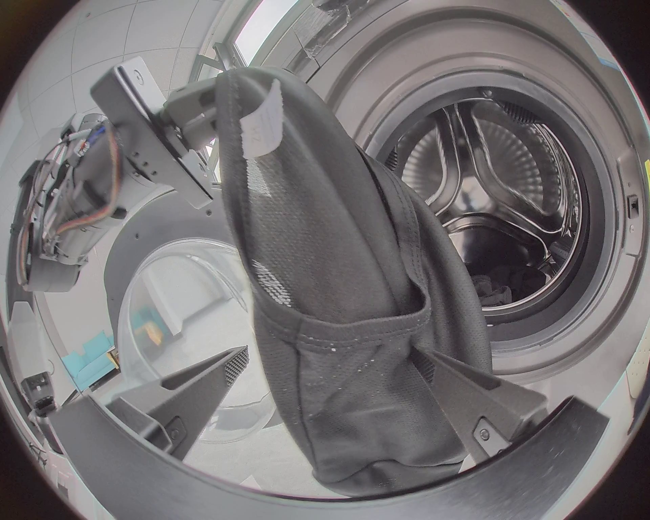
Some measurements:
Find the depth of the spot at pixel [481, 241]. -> ~0.345 metres.
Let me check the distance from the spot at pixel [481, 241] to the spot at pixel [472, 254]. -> ~0.042 metres.
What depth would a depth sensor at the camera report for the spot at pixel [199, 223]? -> ~0.204 metres.
